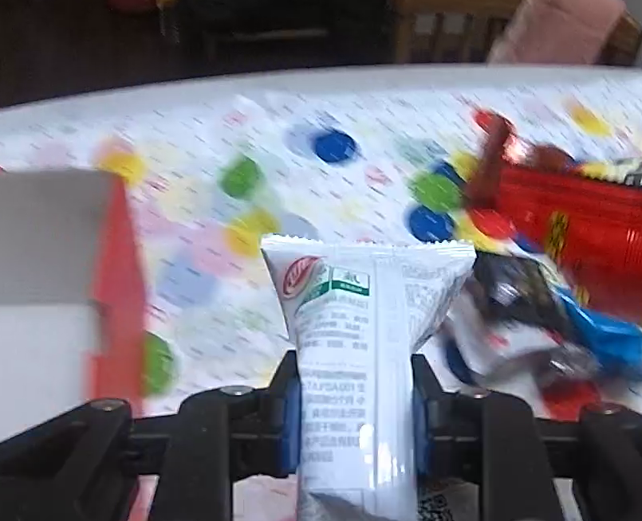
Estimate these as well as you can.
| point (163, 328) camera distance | 37.4 cm. |
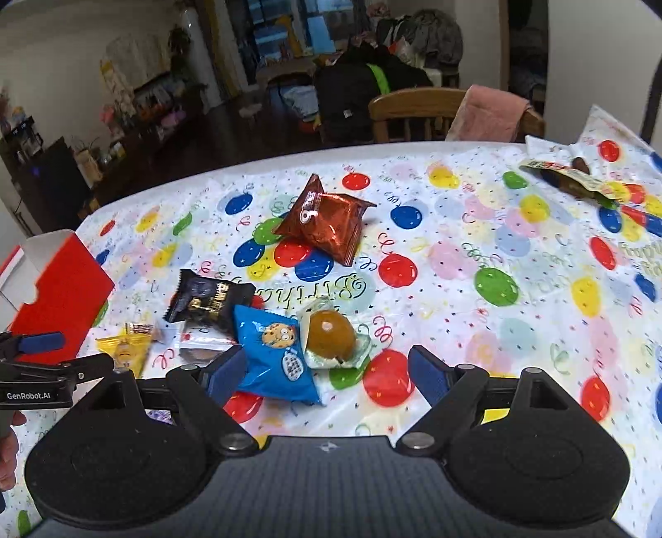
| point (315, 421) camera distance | 21.6 cm. |
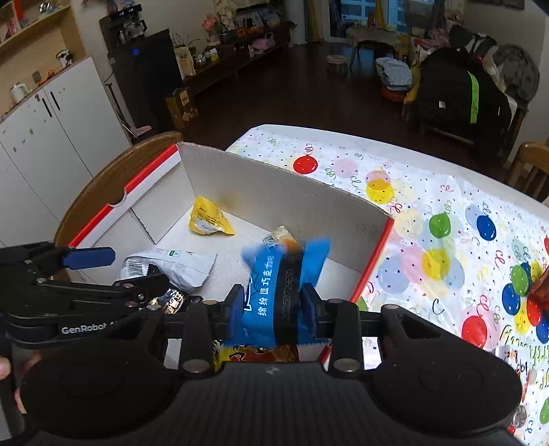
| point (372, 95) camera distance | 205.4 cm. |
